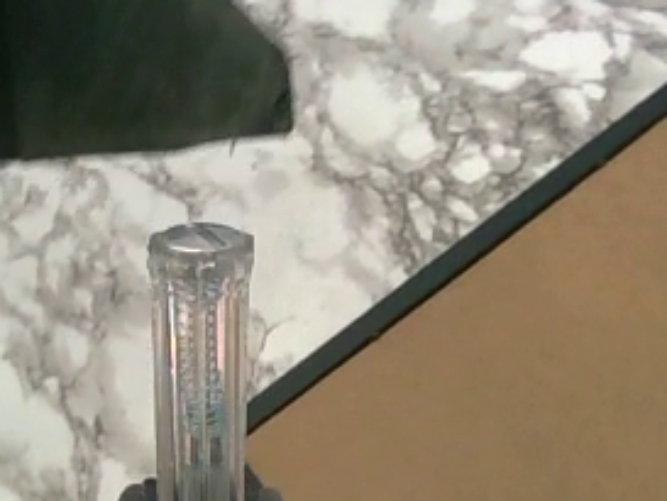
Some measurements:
Would you say the surface at 377,436 or the surface at 37,257 is farther from the camera? the surface at 37,257
The surface at 585,138 from the surface at 37,257, distance? 35.7 cm
the depth at the surface at 475,252? 50.9 cm
